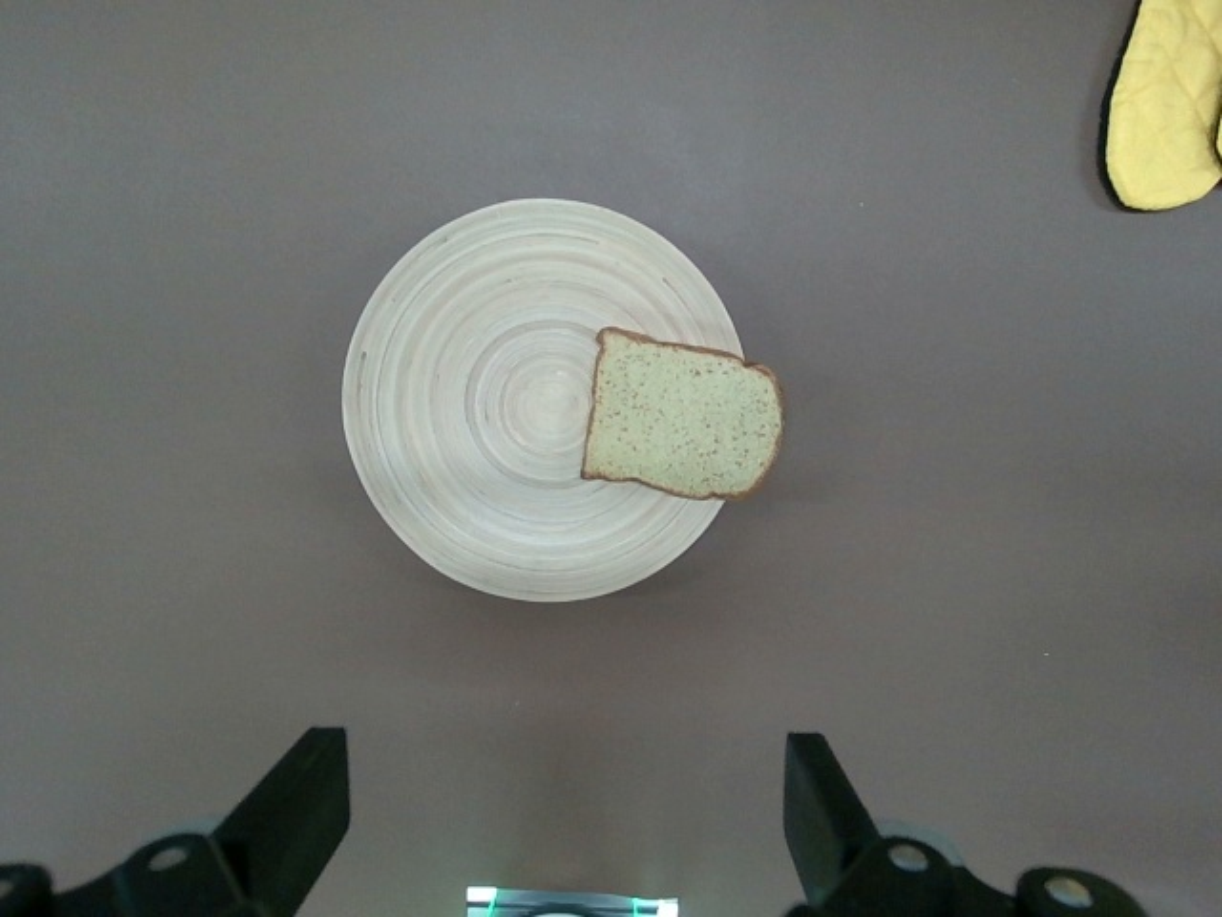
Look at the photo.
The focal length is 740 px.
1. Depth estimate for the bread near <684, 419>, please. Measure in m.
0.539 meters
2. Quick check: width of the bread near <684, 419>? Measure in m.
0.139 meters
3. Along the viewing direction, how far away is the plate near <468, 371>? Measure in m.
0.567 meters
